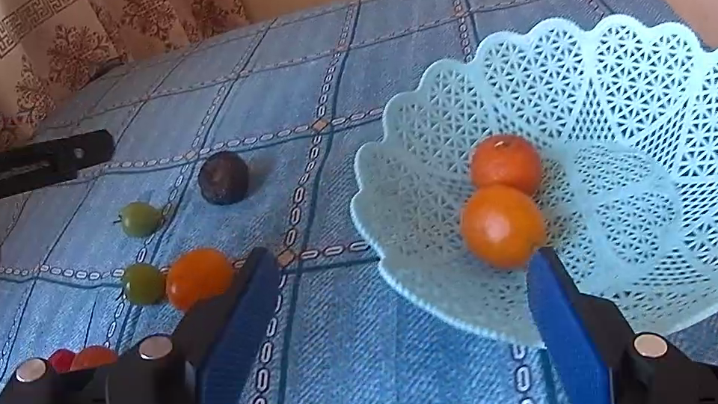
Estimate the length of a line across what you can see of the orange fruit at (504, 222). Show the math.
Actual span ≈ 3.7 cm
Edges: (476, 255), (528, 196)
Span in the image = √((528 − 476)² + (255 − 196)²) = 79 px
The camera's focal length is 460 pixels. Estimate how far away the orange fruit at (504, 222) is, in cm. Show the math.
Distance = focal length × actual span / span in the image = 460 × 3.7 / 79 = 21.5 cm
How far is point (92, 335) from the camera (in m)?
0.246
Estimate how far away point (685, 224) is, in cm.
19.5
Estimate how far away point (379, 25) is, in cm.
48.7
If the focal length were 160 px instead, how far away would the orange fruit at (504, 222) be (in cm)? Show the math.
Distance = focal length × actual span / span in the image = 160 × 3.7 / 79 = 7.5 cm
